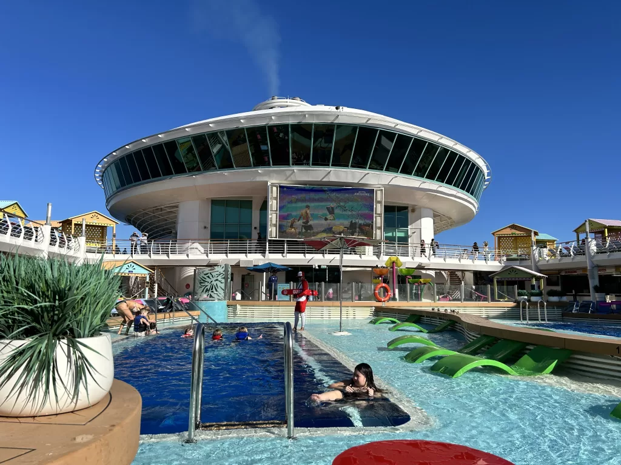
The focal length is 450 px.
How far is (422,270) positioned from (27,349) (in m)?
31.4

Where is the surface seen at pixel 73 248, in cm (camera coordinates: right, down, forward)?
(-1314, 89, 2494)

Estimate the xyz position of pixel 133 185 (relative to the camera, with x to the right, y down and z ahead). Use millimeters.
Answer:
(-13311, -3527, 33812)

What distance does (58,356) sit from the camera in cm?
280

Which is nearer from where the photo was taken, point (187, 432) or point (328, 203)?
point (187, 432)

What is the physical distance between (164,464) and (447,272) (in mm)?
33704

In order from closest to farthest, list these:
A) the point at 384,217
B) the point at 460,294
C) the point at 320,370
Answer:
the point at 320,370, the point at 460,294, the point at 384,217

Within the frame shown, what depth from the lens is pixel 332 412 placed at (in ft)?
16.5

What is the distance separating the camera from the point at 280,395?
19.9 feet

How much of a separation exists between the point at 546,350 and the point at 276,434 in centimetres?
543

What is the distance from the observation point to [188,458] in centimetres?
361

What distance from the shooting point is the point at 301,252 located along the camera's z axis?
100 feet

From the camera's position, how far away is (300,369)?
7.74 metres

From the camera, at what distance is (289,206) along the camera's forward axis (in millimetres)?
30406

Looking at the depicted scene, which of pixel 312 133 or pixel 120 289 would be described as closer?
pixel 120 289

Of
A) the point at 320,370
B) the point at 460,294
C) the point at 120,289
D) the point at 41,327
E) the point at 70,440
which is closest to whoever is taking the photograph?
the point at 70,440

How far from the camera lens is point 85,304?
9.85 feet

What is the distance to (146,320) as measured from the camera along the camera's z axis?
12.9 m

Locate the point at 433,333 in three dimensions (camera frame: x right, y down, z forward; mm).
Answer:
(3999, 3288, 14672)

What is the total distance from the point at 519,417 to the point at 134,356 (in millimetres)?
7525

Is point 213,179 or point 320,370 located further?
point 213,179

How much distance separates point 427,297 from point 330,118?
41.2 feet

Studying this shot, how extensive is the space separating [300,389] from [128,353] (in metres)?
5.19
